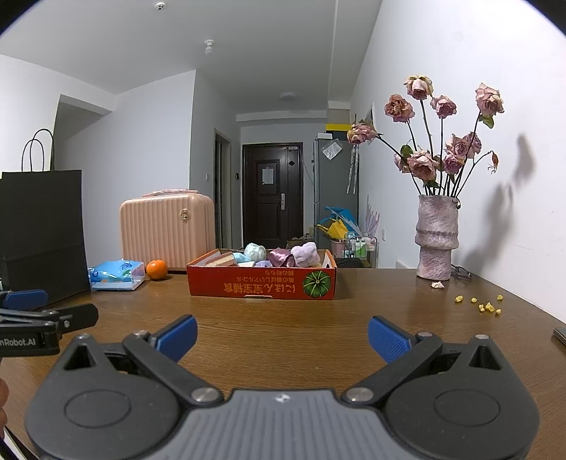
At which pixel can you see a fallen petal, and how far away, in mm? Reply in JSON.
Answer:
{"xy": [438, 284], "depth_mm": 585}

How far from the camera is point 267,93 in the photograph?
3.512m

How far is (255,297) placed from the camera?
55.5 centimetres

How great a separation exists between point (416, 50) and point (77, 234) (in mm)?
1625

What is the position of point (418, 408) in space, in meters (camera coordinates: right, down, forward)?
(0.030, 0.034, 0.047)

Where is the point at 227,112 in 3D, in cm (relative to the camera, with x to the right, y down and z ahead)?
(-93.3, -240.3, 389.0)

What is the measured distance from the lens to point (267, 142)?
4.696 m

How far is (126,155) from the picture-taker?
2.795 meters

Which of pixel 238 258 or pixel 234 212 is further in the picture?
pixel 234 212

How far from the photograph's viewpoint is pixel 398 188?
1601mm

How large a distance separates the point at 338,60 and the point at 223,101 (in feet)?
6.903

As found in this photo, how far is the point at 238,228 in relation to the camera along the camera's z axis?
479.1 cm

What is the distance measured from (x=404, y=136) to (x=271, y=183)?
12.087 feet

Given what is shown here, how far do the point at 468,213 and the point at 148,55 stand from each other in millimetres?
3202

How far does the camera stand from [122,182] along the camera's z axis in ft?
9.401

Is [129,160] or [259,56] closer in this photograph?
[259,56]

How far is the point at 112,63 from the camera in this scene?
1.899 m
